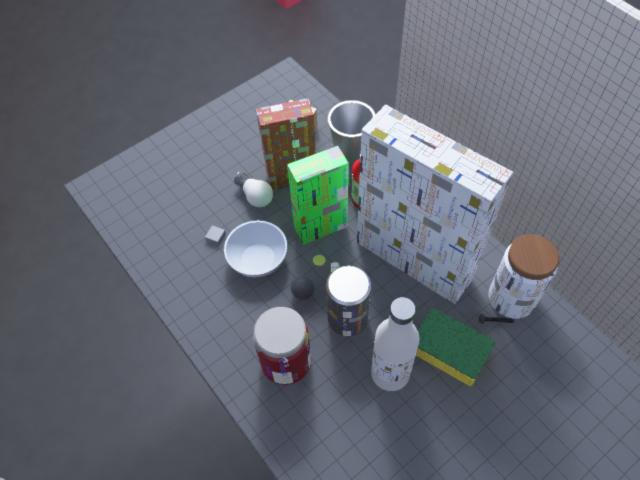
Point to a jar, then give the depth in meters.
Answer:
(282,345), 0.874 meters

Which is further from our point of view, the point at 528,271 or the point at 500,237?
the point at 500,237

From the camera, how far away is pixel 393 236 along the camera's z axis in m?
1.004

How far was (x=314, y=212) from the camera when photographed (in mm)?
1035

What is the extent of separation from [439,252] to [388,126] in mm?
217

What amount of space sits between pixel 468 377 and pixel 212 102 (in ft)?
2.443

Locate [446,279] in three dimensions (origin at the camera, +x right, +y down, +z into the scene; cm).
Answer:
(20.0, 6.2, 99.4)

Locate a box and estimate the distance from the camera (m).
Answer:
(426, 201), 0.874 m

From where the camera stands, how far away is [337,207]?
105.4cm

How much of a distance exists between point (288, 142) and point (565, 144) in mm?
643

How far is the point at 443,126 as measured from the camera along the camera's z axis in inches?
65.79

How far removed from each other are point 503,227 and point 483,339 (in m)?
0.810

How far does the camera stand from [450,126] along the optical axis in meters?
1.646

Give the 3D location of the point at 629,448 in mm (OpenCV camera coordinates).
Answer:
(447, 301, 908)

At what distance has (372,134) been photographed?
2.774 feet

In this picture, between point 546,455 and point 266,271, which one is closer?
point 546,455

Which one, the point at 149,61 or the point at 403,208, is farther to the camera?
the point at 149,61

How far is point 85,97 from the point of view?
8.354 feet

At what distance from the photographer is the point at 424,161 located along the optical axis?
819mm
